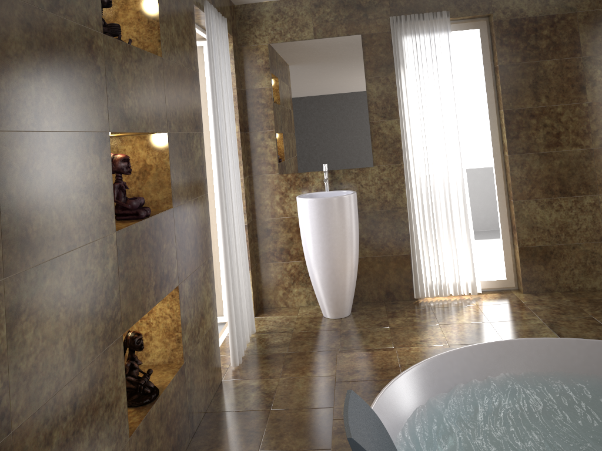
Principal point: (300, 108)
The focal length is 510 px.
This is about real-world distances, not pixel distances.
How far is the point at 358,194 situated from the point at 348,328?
1009 millimetres

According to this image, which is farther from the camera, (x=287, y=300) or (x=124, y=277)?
(x=287, y=300)

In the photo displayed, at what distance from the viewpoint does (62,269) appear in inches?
57.4

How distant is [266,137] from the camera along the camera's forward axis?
417 cm

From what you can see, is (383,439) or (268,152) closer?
(383,439)

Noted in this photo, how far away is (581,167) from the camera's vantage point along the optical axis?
3921 mm

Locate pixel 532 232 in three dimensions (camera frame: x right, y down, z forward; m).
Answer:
(1.79, 0.96, 3.93)

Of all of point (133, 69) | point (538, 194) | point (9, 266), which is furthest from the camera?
point (538, 194)

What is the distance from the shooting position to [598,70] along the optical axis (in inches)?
155

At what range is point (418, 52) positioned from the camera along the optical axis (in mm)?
4072

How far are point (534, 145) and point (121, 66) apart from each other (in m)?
3.24

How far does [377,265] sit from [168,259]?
86.9 inches

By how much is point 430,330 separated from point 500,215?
118 cm

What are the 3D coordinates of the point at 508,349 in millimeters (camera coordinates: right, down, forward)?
(1063, 1234, 2605)

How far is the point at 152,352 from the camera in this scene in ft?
7.74

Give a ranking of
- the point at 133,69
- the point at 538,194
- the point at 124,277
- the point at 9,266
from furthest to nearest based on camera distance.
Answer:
the point at 538,194 → the point at 133,69 → the point at 124,277 → the point at 9,266

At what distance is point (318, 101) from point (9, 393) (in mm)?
3134

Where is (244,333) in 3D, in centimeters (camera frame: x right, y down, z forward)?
(-36, 145, 327)

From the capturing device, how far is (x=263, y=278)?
412 cm

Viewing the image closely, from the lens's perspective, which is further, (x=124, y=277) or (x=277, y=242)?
(x=277, y=242)

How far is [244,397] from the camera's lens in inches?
106

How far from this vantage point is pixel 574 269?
3.89 meters

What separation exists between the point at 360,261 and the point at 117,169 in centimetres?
250
